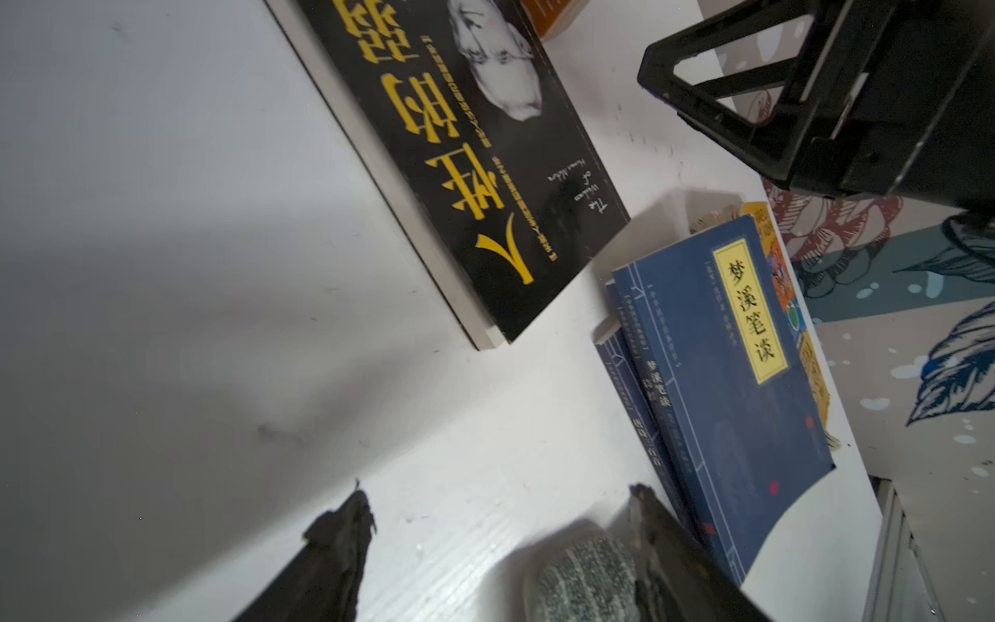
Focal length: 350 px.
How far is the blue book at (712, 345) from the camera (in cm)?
21.4
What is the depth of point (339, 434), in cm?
13.1
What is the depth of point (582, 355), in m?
0.209
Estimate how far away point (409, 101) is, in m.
0.157
